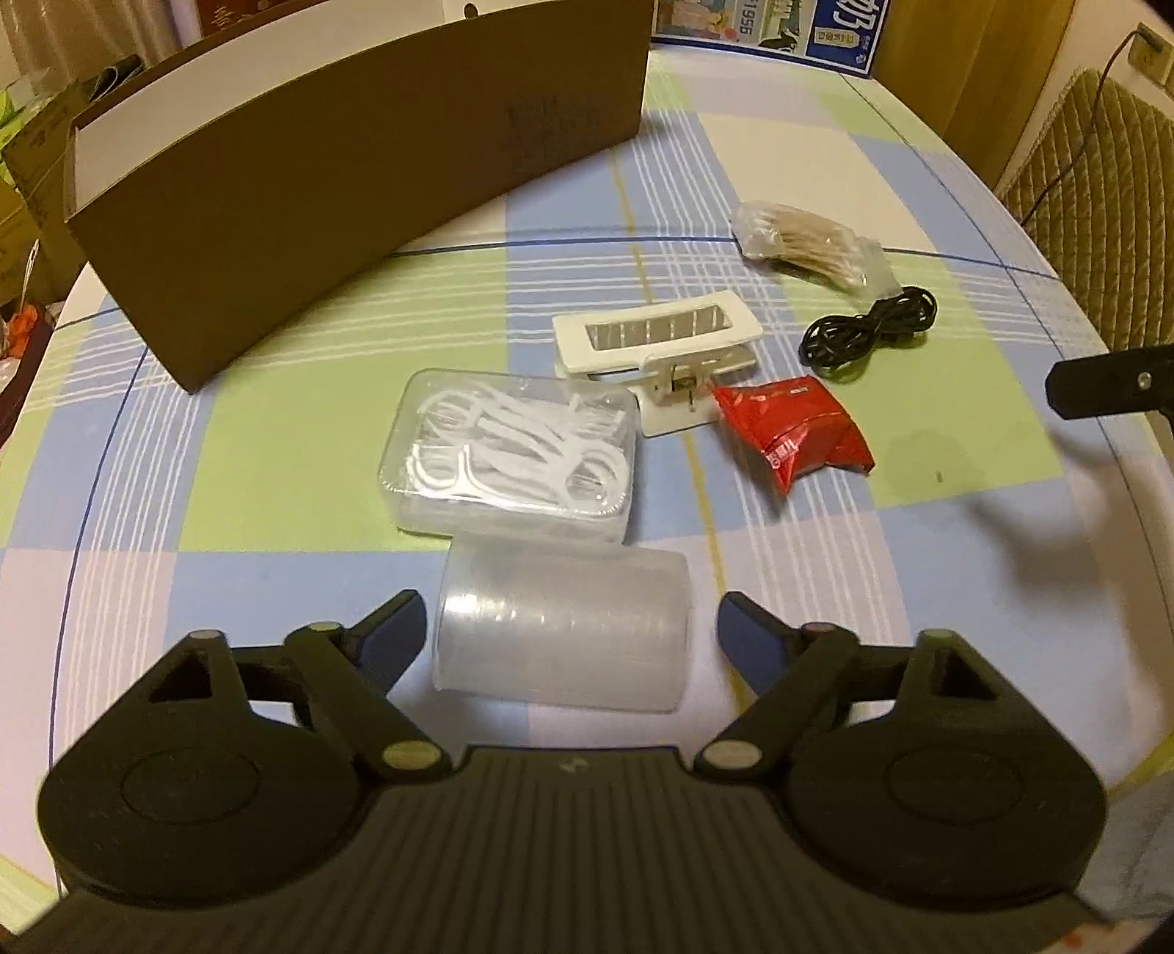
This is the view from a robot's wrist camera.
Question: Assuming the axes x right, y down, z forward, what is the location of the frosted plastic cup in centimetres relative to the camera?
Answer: (-1.0, 4.1, 14.3)

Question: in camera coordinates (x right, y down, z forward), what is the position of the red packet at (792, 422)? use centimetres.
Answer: (7.9, -1.6, 18.7)

